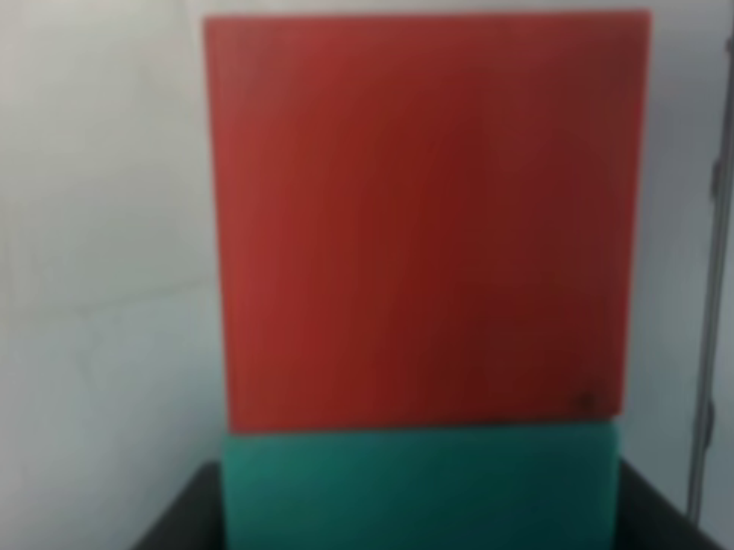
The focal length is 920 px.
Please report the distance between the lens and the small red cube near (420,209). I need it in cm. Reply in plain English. The distance from the camera to the small red cube near (420,209) comes out to 9 cm.
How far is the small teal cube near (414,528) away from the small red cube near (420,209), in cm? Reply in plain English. Straight-line distance, the small teal cube near (414,528) to the small red cube near (420,209): 3 cm.
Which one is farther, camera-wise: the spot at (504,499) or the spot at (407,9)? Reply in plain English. When the spot at (504,499) and the spot at (407,9) are compared by camera distance, the farther is the spot at (407,9).
